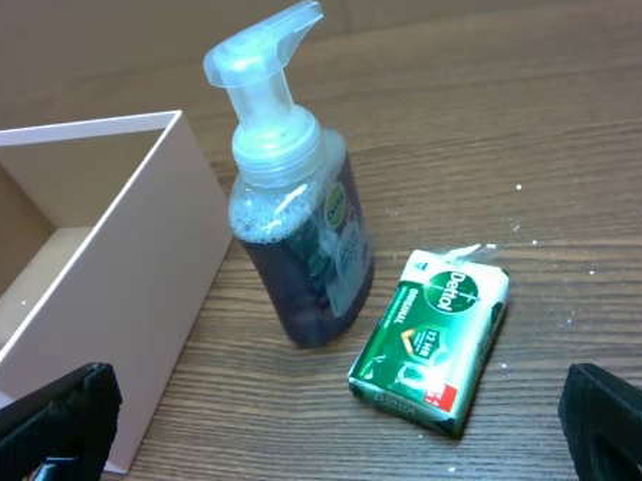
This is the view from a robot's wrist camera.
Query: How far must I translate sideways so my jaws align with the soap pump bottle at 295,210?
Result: Maybe 18 mm left.
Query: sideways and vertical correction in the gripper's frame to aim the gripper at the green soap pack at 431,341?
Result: Go 47 mm right and 76 mm down.
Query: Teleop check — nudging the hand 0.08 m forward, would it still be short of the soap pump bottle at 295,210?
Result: Yep.
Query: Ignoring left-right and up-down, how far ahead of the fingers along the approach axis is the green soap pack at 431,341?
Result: Approximately 110 mm.
